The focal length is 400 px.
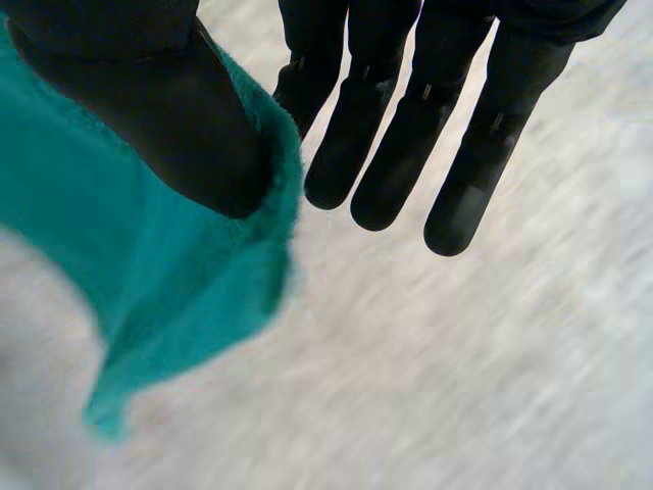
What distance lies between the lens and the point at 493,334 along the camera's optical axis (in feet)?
1.780

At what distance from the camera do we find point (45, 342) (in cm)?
48.9

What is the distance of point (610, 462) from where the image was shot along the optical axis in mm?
558

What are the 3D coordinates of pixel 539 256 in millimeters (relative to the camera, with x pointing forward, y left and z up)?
(548, -296, -21)

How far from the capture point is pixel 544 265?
1.800 feet

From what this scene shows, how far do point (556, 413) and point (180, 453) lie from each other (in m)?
0.503

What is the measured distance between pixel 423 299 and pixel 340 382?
6.06 inches

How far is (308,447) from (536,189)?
45.9 centimetres

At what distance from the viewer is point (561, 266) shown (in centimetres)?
55.1

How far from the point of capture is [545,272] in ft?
1.801

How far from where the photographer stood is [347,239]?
0.523 m

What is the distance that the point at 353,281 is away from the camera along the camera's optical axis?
524mm

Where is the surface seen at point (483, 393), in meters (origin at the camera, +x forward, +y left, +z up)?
(0.541, -0.217, -0.206)

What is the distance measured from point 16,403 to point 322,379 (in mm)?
368

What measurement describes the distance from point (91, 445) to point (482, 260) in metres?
0.544

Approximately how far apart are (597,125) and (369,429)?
0.520m

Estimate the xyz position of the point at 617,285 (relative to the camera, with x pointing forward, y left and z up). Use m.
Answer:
(0.557, -0.413, -0.061)

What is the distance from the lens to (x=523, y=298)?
0.546 m
